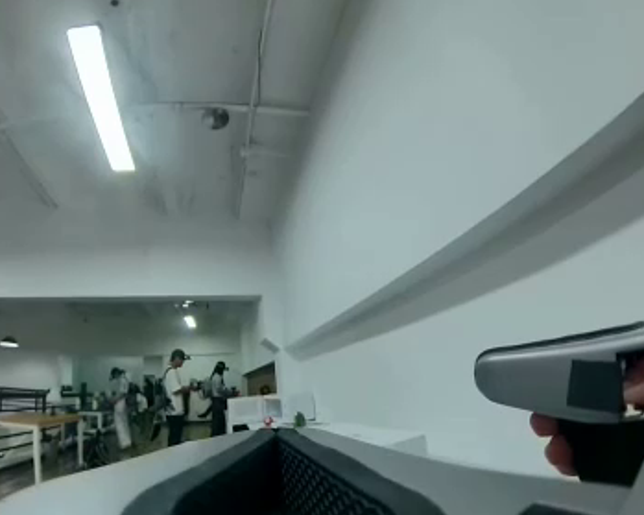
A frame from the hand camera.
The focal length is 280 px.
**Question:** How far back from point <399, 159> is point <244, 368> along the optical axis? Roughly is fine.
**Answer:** About 3.4m.

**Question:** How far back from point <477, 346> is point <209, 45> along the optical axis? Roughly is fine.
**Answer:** About 0.7m.

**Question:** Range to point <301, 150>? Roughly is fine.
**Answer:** About 2.3m.

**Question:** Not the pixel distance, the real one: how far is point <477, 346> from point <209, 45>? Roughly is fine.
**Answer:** About 2.3m.

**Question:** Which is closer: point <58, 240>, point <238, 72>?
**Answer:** Point <238, 72>.

